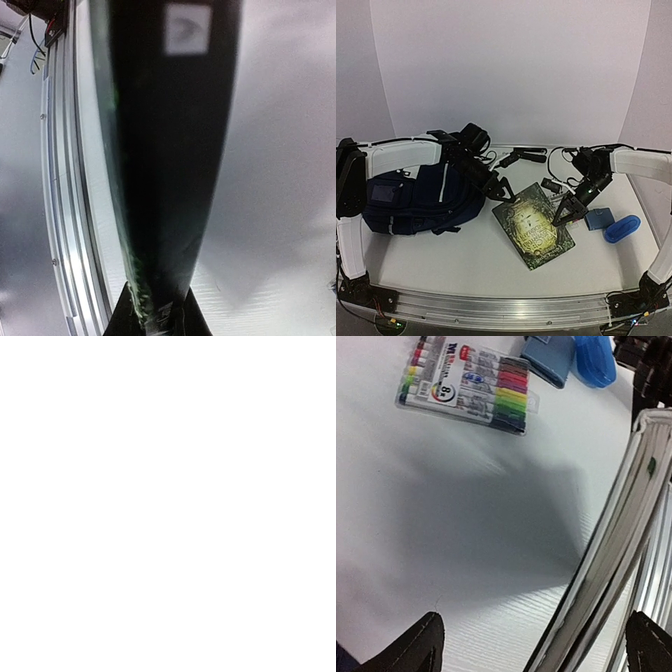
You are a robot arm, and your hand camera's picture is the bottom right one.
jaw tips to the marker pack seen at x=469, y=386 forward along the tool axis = 8.5 in
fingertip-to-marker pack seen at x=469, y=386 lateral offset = 3.0 in to the left
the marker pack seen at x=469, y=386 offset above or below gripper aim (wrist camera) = 3.2 in up
